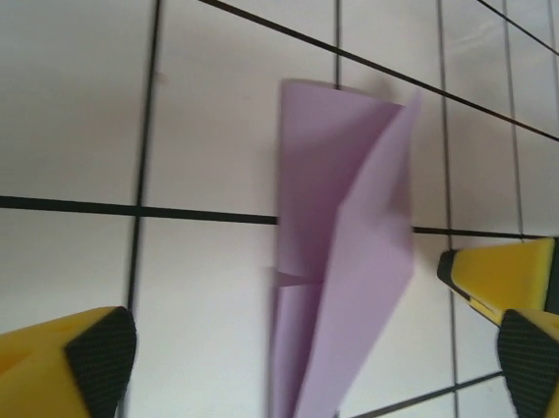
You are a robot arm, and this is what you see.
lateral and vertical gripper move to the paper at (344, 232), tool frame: Right by 16 mm; down by 43 mm.
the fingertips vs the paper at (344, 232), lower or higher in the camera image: Lower.
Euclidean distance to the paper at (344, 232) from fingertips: 116 mm.
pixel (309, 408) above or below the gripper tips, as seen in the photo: Below.
